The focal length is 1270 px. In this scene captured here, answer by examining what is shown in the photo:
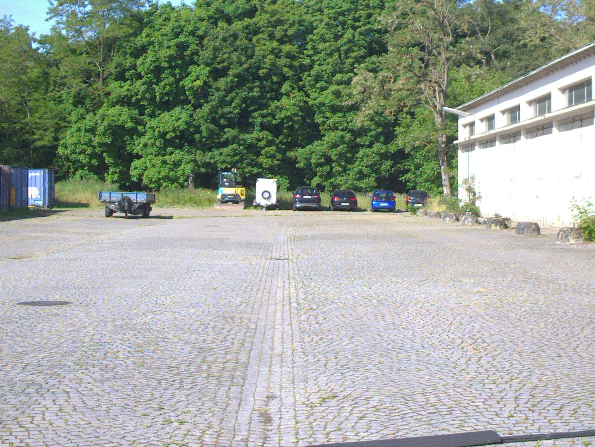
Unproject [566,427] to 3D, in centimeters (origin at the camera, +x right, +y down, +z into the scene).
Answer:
(172, 129, 818)

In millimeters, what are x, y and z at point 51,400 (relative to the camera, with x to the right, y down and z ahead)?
(-1739, 1239, 8985)

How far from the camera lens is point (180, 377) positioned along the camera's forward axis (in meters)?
10.4

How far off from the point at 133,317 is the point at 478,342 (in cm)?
433

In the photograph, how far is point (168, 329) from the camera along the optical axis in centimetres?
1362

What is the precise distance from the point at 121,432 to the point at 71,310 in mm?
7928

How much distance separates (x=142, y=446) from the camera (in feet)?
24.8

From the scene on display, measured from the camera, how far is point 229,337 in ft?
43.1

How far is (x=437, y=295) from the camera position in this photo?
17675 mm

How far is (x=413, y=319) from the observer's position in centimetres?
1473

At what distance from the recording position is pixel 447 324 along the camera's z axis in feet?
46.5

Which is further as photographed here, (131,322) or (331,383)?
(131,322)

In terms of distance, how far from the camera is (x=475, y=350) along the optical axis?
38.9 feet

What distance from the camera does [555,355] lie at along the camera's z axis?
37.0ft

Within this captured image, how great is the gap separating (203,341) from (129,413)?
4.07 metres

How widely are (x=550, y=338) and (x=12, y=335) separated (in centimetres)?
545

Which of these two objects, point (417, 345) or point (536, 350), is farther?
point (417, 345)

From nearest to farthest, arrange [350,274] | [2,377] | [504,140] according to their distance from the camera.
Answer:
[2,377] < [350,274] < [504,140]

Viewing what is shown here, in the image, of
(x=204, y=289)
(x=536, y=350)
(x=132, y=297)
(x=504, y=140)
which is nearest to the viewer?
(x=536, y=350)

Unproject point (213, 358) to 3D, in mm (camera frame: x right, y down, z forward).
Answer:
(-760, 1214, 11537)

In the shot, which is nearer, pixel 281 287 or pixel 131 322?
pixel 131 322

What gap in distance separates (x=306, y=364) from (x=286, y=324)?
3407 mm

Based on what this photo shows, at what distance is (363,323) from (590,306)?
315 centimetres
